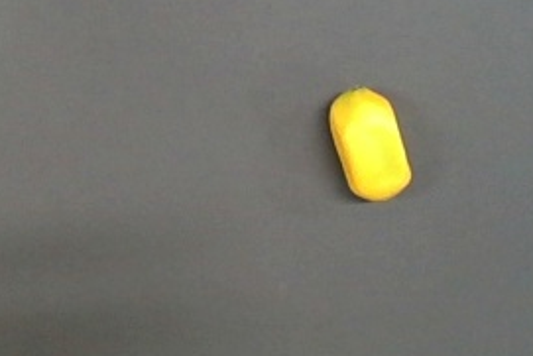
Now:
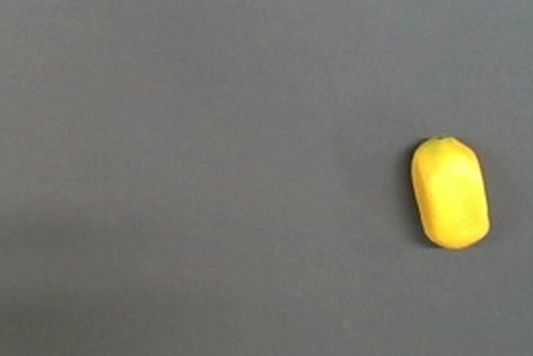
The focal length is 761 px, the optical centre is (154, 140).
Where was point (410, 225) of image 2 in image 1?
[333, 181]
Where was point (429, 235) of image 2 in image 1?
[353, 189]
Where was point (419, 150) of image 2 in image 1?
[335, 104]
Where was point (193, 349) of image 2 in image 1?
[133, 326]
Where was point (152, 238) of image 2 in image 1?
[80, 219]
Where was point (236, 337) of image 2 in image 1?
[175, 310]
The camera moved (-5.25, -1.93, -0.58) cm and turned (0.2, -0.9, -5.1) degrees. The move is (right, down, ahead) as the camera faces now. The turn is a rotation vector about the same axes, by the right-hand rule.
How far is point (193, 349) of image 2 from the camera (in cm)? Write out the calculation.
Match in image 1: (133, 326)
Lens distortion: small
Without the rotation = (133, 326) rotated by (-0.2, 0.9, 5.1) degrees = (128, 327)
Shift in x = 128 - 193 = -65 px
Pixels from centre = 128 - 154 = -26 px
Depth = (focal length * move right - pixels from centre * move ahead) / shift = (761 * (-5.25) - (-26) * (-0.58)) / (-65) = (-3995.25 - 15.08) / (-65) = -4010.33 / (-65) = 61.7 cm
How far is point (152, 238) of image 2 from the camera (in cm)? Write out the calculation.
Match in image 1: (80, 219)
Lens distortion: small
Without the rotation = (80, 219) rotated by (-0.2, 0.9, 5.1) degrees = (85, 215)
Shift in x = 85 - 152 = -67 px
Pixels from centre = 85 - 154 = -69 px
Depth = (focal length * move right - pixels from centre * move ahead) / shift = (761 * (-5.25) - (-69) * (-0.58)) / (-67) = (-3995.25 - 40.02) / (-67) = -4035.27 / (-67) = 60.2 cm
